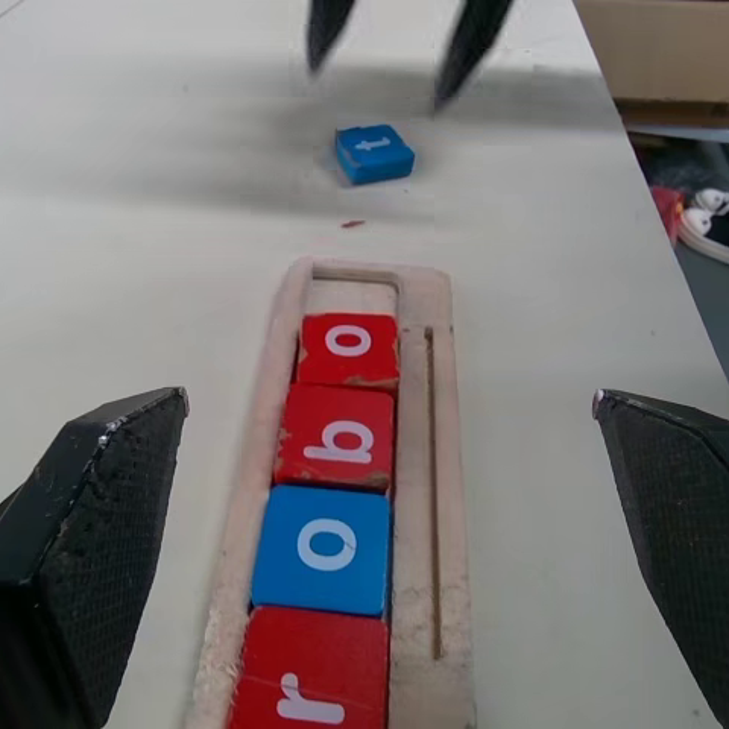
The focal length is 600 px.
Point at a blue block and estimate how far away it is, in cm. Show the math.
Position in the image: (322, 558)
Edges: (261, 544), (388, 556)
Apparent size = sqrt((388 - 261)**2 + (556 - 544)**2) = 128 px
Real size ~ 3.1 cm
Depth = focal length * real size / apparent size = 600 * 3.1 / 128 = 14.5 cm
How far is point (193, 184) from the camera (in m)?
0.26
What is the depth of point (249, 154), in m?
0.28
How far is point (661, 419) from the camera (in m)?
0.08
